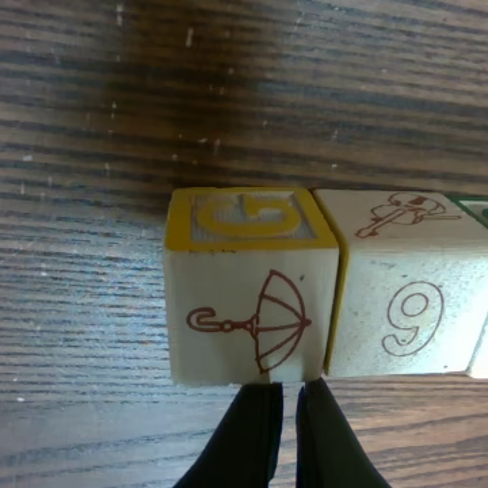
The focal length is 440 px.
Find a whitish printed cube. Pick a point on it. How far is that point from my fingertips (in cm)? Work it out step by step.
Where the fingertips would meet: pixel (269, 400), depth ≈ 9.5 cm
Whitish printed cube: pixel (250, 248), depth ≈ 7.4 cm
Forward = object depth - fingertip depth = 7.4 - 9.5 = -2.1 cm
Right of the fingertips ≈ -0.3 cm
Down from the fingertips ≈ -3.3 cm
Total distance = sqrt(forward^2 + right^2 + down^2) = sqrt((-2.1)^2 + (-0.3)^2 + (-3.3)^2) = 3.9 cm
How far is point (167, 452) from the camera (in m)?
0.135
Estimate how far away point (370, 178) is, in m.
0.102
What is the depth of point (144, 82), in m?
0.086
